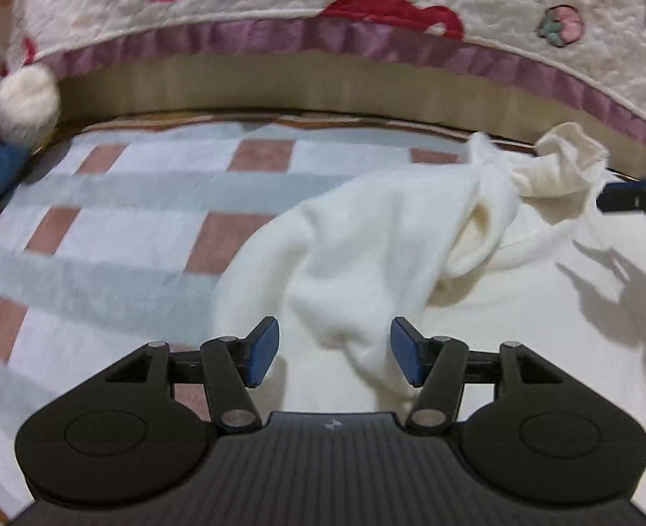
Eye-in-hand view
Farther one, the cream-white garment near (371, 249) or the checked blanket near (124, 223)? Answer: checked blanket
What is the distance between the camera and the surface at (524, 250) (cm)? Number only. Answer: 26.3
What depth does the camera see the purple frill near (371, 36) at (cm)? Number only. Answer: 29.9
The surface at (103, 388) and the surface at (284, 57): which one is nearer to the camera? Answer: surface at (103, 388)
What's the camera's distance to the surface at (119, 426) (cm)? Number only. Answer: 5.2
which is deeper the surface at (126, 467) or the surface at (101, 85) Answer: surface at (101, 85)
